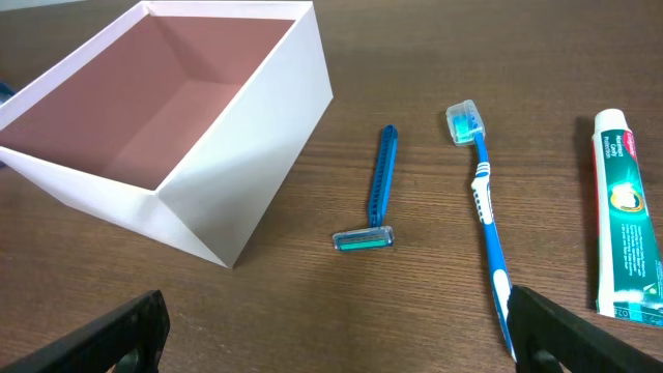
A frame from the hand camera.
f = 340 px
- To keep the toothbrush @ (486,208) from colliding with the toothpaste tube @ (624,222), which sideways direction in the image should it not be moved, right or left?
a: left b: right
- b
- In the camera's image, would moving the toothbrush @ (486,208) straight to the right head it toward the toothpaste tube @ (624,222)?
a: yes b: no
- a
